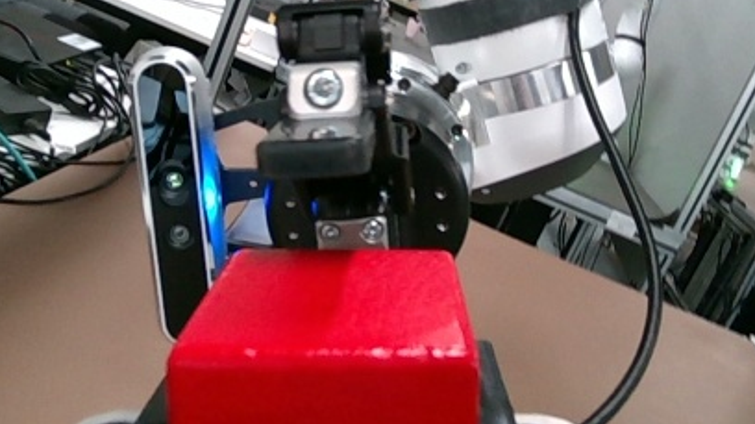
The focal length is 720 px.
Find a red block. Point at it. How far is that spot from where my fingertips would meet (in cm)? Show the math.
Where the fingertips would meet: at (338, 377), depth ≈ 16.4 cm
Red block: at (326, 374), depth ≈ 10.9 cm
Forward = object depth − fingertip depth = 10.9 − 16.4 = -5.5 cm
Right of the fingertips ≈ 0.2 cm
Down from the fingertips ≈ -2.1 cm
Distance = √(forward² + right² + down²) = √((-5.5)² + 0.2² + (-2.1)²) = 5.9 cm
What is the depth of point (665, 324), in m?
1.253
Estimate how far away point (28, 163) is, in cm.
89.8
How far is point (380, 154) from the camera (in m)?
0.175
